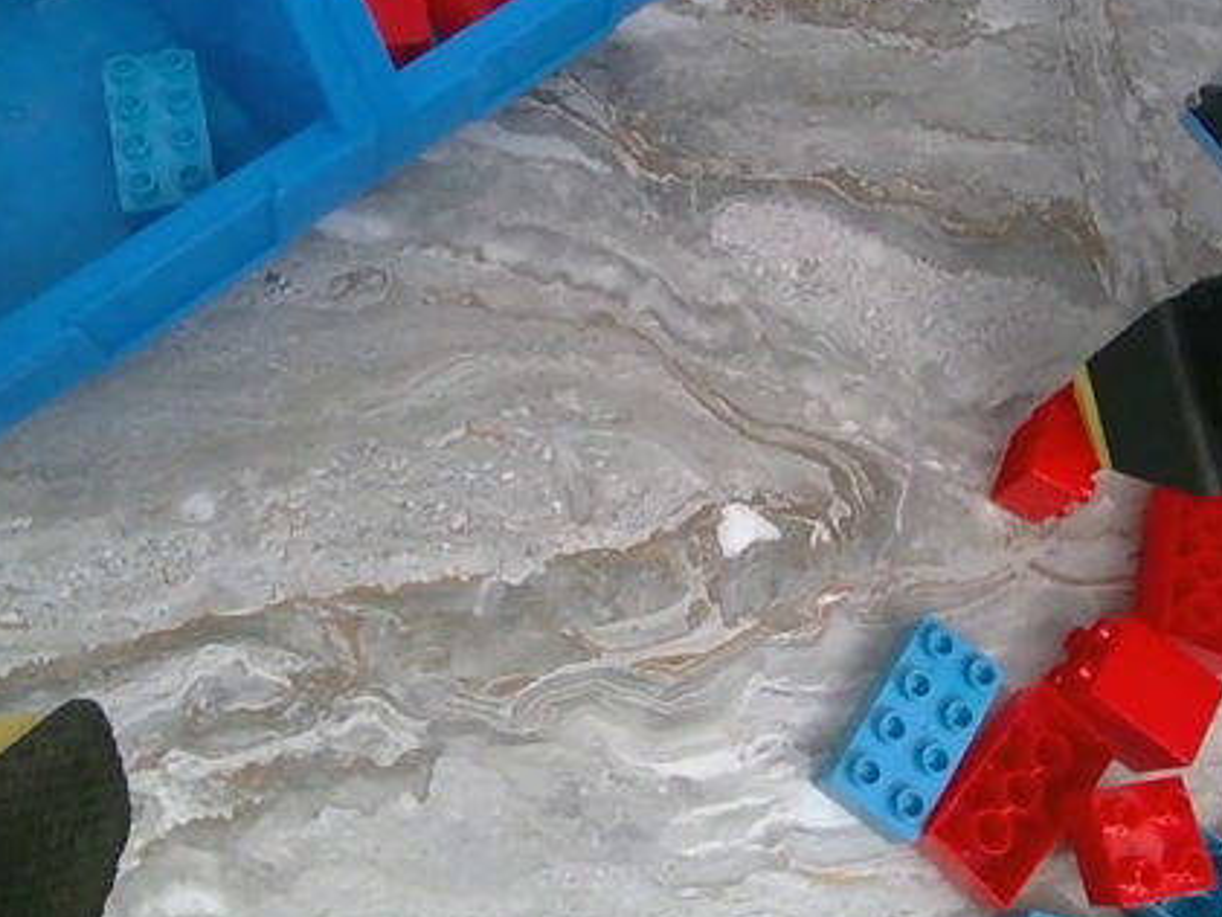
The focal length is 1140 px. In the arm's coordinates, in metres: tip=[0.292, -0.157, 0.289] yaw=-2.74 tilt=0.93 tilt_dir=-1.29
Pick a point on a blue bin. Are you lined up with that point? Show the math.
Blue bin: at (175, 271)
Spot straight below the gripper: (512, 891)
Error right in the image: about -0.116 m
Error up in the image: about 0.168 m
Image right, in the arm's axes = (cos(yaw), sin(yaw)) = (cos(-2.74), sin(-2.74)) = (-0.920, -0.391)
Image up, in the arm's axes = (-sin(yaw), cos(yaw)) = (0.391, -0.920)
Move = error right * image right + error up * image up = -0.116 * (-0.920, -0.391) + 0.168 * (0.391, -0.920) = (0.172, -0.109) m
New position = tip + move = (0.292, -0.157) + (0.172, -0.109) = (0.464, -0.266) m
Length of the move = sqrt(0.172^2 + (-0.109)^2) = 0.204 m
Lined up (within 0.02 m)? 0.204 >= 0.02, so no
